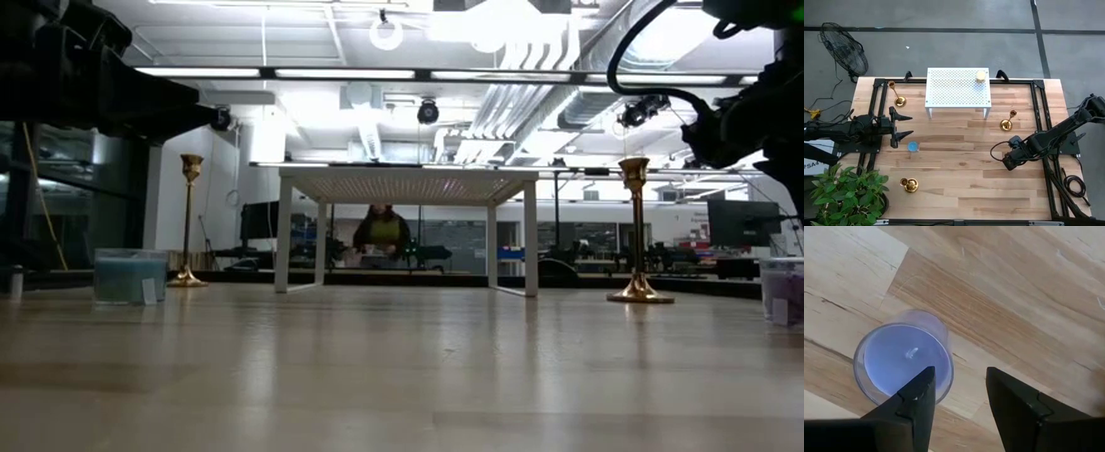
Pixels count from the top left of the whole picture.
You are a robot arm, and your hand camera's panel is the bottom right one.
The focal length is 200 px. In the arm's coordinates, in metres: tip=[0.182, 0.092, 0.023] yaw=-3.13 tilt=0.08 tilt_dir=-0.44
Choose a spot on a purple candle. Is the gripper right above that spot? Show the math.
Purple candle: at (902, 357)
Where the gripper would land: (964, 348)
Offset right in the picture ~ -0.036 m
Offset up in the picture ~ 0.005 m (measured parallel to the ground, though from here the point appears below the landing spot)
Picture right, in the arm's axes = (cos(yaw), sin(yaw)) = (cos(-3.13), sin(-3.13)) = (-1.000, -0.012)
Picture up, in the arm's axes = (-sin(yaw), cos(yaw)) = (0.012, -1.000)
Move = offset right * picture right + offset up * picture up = -0.036 * (-1.000, -0.012) + 0.005 * (0.012, -1.000) = (0.036, -0.005) m
Goal = tip + move = (0.182, 0.092) + (0.036, -0.005) = (0.218, 0.087) m
Distance to move = sqrt(0.036**2 + (-0.005)**2) = 0.036 m
Lined up (within 0.02 m)? 0.036 >= 0.02, so no
